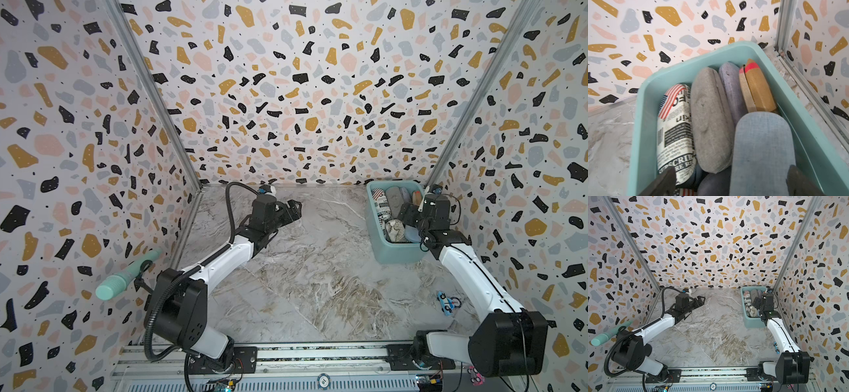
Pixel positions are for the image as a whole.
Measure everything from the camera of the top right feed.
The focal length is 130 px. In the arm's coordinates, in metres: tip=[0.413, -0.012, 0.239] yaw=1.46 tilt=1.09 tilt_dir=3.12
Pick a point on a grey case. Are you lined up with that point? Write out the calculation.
Grey case: at (711, 124)
Spot straight below the gripper: (737, 177)
Gap right in the image ≈ -0.034 m
Gap up in the image ≈ 0.058 m
Image right, in the arm's axes = (cos(yaw), sin(yaw)) = (cos(1.46), sin(1.46)) = (0.111, 0.994)
Image up, in the arm's axes = (-sin(yaw), cos(yaw)) = (-0.994, 0.111)
Move = gap right × image right + gap up × image up = -0.034 × (0.111, 0.994) + 0.058 × (-0.994, 0.111) = (-0.061, -0.027) m
Goal = tip + move = (0.413, -0.012) + (-0.061, -0.027) = (0.352, -0.039) m
Length of the move = √((-0.061)² + (-0.027)²) = 0.067 m
Lined up (within 0.02 m)? 0.067 ≥ 0.02, so no
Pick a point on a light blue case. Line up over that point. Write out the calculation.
Light blue case: at (762, 153)
Spot straight below the gripper: (737, 177)
Gap right in the image ≈ 0.024 m
Gap up in the image ≈ 0.019 m
Image right, in the arm's axes = (cos(yaw), sin(yaw)) = (cos(1.46), sin(1.46)) = (0.111, 0.994)
Image up, in the arm's axes = (-sin(yaw), cos(yaw)) = (-0.994, 0.111)
Move = gap right × image right + gap up × image up = 0.024 × (0.111, 0.994) + 0.019 × (-0.994, 0.111) = (-0.016, 0.026) m
Goal = tip + move = (0.413, -0.012) + (-0.016, 0.026) = (0.397, 0.014) m
Length of the move = √((-0.016)² + 0.026²) = 0.031 m
Lined up to begin with (within 0.02 m)? 0.031 ≥ 0.02, so no
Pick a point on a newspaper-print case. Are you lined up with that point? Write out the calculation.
Newspaper-print case: at (675, 131)
Spot straight below the gripper: (737, 177)
Gap right in the image ≈ -0.091 m
Gap up in the image ≈ 0.056 m
Image right, in the arm's axes = (cos(yaw), sin(yaw)) = (cos(1.46), sin(1.46)) = (0.111, 0.994)
Image up, in the arm's axes = (-sin(yaw), cos(yaw)) = (-0.994, 0.111)
Move = gap right × image right + gap up × image up = -0.091 × (0.111, 0.994) + 0.056 × (-0.994, 0.111) = (-0.066, -0.084) m
Goal = tip + move = (0.413, -0.012) + (-0.066, -0.084) = (0.347, -0.096) m
Length of the move = √((-0.066)² + (-0.084)²) = 0.107 m
Lined up (within 0.02 m)? 0.107 ≥ 0.02, so no
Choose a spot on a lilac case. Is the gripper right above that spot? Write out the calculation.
Lilac case: at (730, 82)
Spot straight below the gripper: (737, 177)
Gap right in the image ≈ -0.012 m
Gap up in the image ≈ 0.129 m
Image right, in the arm's axes = (cos(yaw), sin(yaw)) = (cos(1.46), sin(1.46)) = (0.111, 0.994)
Image up, in the arm's axes = (-sin(yaw), cos(yaw)) = (-0.994, 0.111)
Move = gap right × image right + gap up × image up = -0.012 × (0.111, 0.994) + 0.129 × (-0.994, 0.111) = (-0.130, 0.002) m
Goal = tip + move = (0.413, -0.012) + (-0.130, 0.002) = (0.283, -0.010) m
Length of the move = √((-0.130)² + 0.002²) = 0.130 m
Lined up (within 0.02 m)? 0.130 ≥ 0.02, so no
